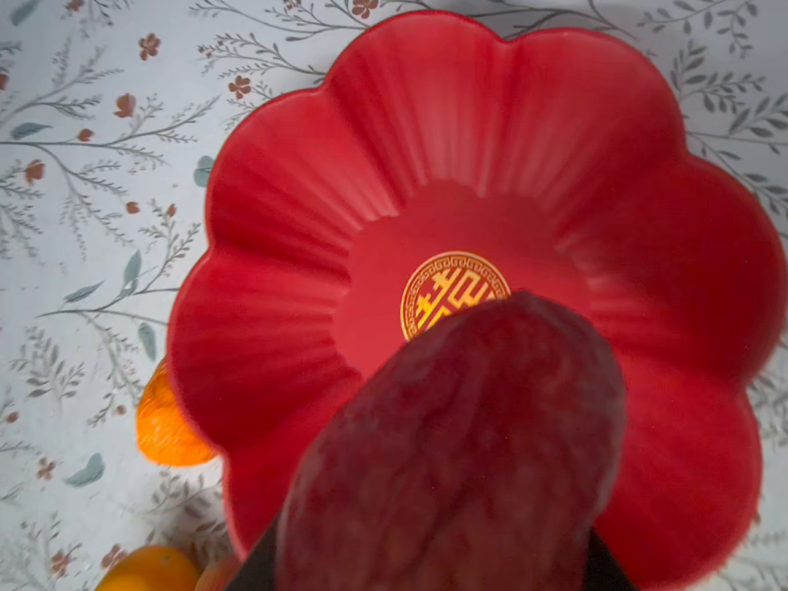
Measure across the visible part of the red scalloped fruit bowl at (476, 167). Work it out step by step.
True span ≈ 24.3 cm
Edge pixels: (194, 269), (782, 325)
Apparent span = √((782 - 194)² + (325 - 269)²) = 591 px
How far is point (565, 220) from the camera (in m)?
0.211
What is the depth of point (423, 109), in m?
0.207
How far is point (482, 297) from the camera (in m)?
0.216
